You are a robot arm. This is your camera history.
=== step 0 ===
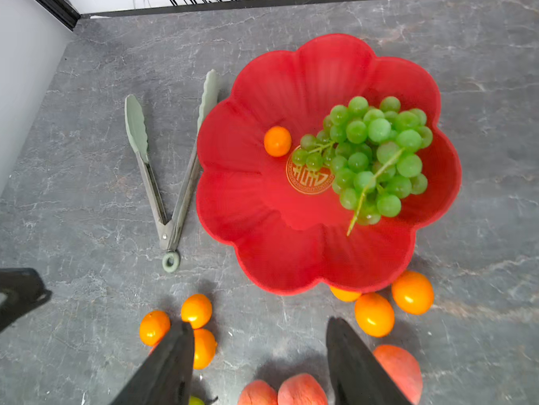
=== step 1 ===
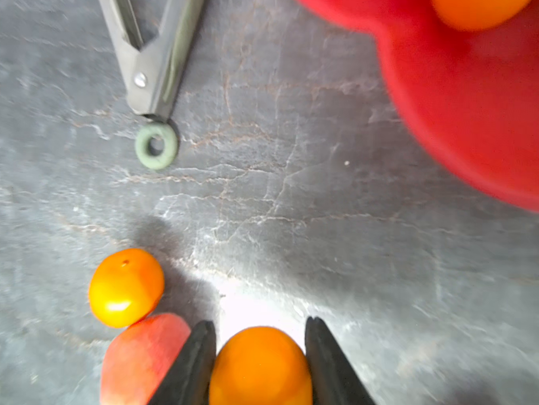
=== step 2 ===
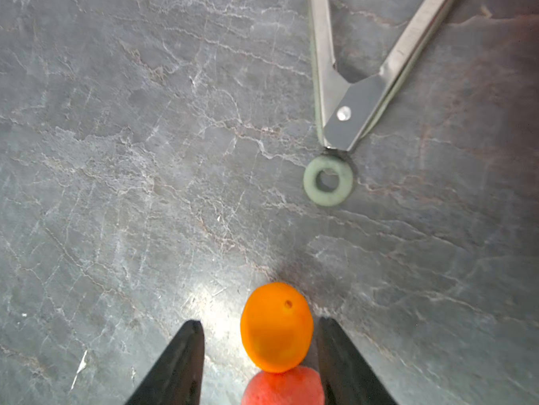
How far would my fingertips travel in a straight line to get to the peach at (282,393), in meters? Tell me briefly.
Estimated at 0.033 meters.
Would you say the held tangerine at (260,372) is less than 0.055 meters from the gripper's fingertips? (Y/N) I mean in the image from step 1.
Y
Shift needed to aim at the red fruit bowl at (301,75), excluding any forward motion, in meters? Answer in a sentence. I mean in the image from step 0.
Move 0.055 meters right and 0.049 meters up to align with the red fruit bowl at (301,75).
